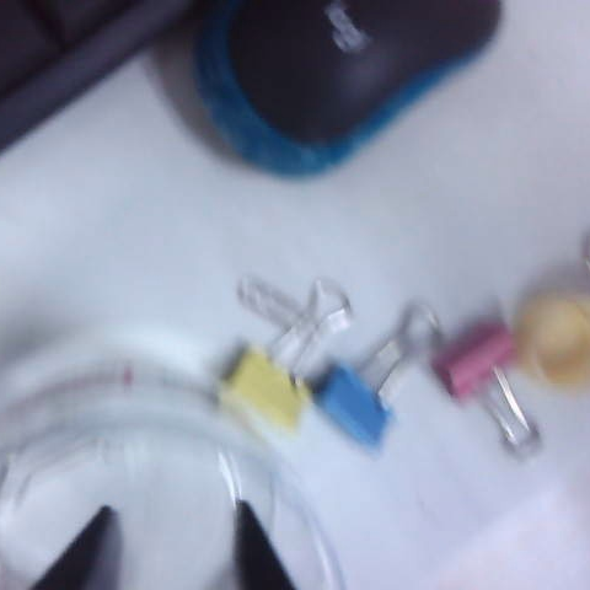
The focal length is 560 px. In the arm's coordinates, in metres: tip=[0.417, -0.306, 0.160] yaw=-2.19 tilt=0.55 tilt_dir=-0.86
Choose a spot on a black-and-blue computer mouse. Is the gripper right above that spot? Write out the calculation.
Black-and-blue computer mouse: at (302, 79)
Spot straight below the gripper: (164, 425)
Offset right in the image: about 0.028 m
Offset up in the image: about 0.093 m
Image right, in the arm's axes = (cos(yaw), sin(yaw)) = (cos(-2.19), sin(-2.19)) = (-0.580, -0.814)
Image up, in the arm's axes = (-sin(yaw), cos(yaw)) = (0.814, -0.580)
Move = offset right * image right + offset up * image up = 0.028 * (-0.580, -0.814) + 0.093 * (0.814, -0.580) = (0.059, -0.077) m
Target = tip + move = (0.417, -0.306) + (0.059, -0.077) = (0.476, -0.383) m
Length of the move = sqrt(0.059^2 + (-0.077)^2) = 0.097 m
Lined up (within 0.02 m)? 0.097 >= 0.02, so no
